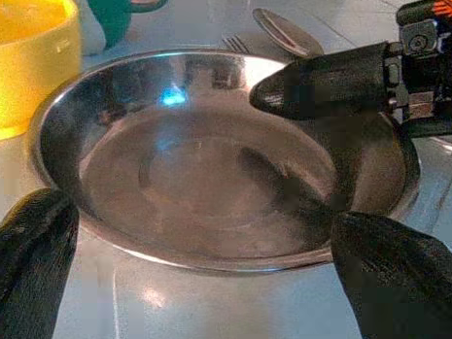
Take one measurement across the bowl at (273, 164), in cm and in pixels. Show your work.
Real size ≈ 15.4 cm
Edges: (31, 144), (418, 177)
Size in the image = sqrt((418 - 31)^2 + (177 - 144)^2) = 388 px
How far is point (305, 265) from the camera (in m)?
0.125
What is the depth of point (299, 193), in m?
0.189
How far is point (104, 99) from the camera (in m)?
0.210
